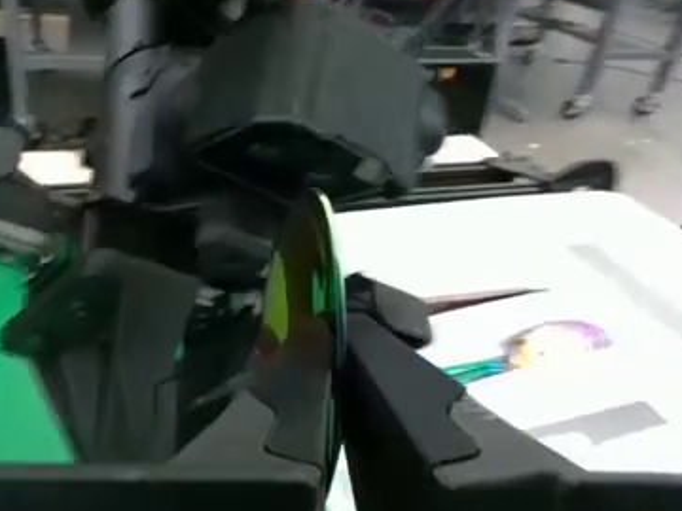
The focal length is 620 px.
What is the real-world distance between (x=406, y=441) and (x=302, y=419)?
0.011m

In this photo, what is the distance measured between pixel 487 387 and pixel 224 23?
28.0 cm

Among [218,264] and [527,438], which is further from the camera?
[218,264]

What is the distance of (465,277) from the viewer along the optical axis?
0.470 m

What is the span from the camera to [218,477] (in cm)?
3.5

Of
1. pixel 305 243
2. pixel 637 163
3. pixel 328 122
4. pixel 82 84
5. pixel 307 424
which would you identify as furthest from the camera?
pixel 637 163

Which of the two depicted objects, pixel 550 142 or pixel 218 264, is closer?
pixel 218 264

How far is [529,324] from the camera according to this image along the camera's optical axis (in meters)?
0.436

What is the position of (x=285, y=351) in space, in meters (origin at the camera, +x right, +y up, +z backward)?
(-0.008, -0.014, -0.088)

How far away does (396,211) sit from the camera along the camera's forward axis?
507 millimetres

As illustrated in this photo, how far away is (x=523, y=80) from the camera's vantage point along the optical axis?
13.445 ft

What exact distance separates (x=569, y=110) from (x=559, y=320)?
353.8cm

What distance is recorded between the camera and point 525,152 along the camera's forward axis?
10.160 ft

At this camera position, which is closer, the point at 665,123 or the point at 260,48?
the point at 260,48

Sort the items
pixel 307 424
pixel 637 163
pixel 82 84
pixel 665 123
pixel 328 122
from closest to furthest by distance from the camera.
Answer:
pixel 307 424, pixel 328 122, pixel 82 84, pixel 637 163, pixel 665 123

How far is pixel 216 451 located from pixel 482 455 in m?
0.026

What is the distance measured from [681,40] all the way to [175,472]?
4441mm

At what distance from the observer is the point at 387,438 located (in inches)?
2.93

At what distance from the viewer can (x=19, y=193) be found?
0.515 ft

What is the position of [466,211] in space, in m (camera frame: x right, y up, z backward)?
(0.104, 0.038, -0.529)

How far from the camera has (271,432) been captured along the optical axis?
0.211 feet

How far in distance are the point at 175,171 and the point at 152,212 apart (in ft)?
0.044

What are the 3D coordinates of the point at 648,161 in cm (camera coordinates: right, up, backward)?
(151.6, 47.1, -319.9)
